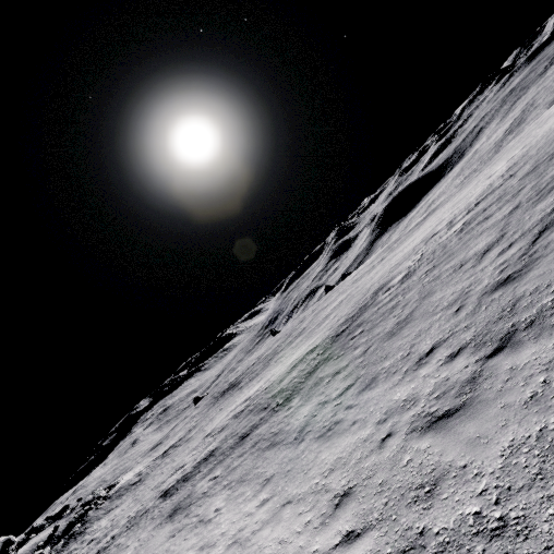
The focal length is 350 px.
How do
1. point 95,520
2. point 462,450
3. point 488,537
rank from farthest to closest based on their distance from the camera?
point 95,520
point 462,450
point 488,537

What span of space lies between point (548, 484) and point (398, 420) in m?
3.43

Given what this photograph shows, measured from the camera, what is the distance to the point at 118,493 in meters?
34.6

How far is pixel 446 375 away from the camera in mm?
7156

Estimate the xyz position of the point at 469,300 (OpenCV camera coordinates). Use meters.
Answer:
(4.85, 0.62, 9.11)

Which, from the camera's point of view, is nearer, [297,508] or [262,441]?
[297,508]

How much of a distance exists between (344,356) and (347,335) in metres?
2.62

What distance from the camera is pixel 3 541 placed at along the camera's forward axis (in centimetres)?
3894

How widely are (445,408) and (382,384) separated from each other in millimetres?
3069

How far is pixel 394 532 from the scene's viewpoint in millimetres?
4860

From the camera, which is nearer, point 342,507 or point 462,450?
point 462,450

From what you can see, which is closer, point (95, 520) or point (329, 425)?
point (329, 425)

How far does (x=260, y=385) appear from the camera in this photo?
25.9 m

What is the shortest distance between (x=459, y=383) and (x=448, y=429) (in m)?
1.13

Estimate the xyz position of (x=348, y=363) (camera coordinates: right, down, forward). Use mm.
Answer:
(2627, 3260, 13138)

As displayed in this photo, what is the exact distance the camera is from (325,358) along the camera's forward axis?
54.7 feet

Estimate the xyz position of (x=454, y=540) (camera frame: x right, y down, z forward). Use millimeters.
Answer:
(2025, 3037, 4107)

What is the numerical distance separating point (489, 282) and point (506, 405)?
459 centimetres

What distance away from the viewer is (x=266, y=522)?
7.70 meters

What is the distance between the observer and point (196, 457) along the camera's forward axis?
21.6 metres

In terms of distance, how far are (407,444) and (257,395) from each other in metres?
18.0

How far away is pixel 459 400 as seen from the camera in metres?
6.14

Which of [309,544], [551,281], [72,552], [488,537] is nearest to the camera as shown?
[488,537]
